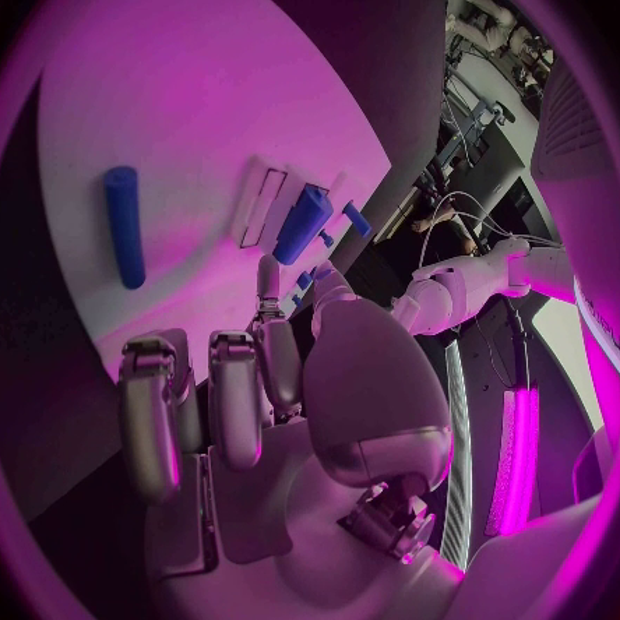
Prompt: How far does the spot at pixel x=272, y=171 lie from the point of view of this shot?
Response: around 0.101 m

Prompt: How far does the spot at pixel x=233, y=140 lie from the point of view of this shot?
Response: around 0.080 m

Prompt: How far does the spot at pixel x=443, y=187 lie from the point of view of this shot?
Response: around 0.582 m

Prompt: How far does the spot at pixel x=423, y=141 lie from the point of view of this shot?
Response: around 0.314 m

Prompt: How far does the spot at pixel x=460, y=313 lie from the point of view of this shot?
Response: around 0.320 m

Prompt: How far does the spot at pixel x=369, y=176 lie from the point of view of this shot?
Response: around 0.244 m

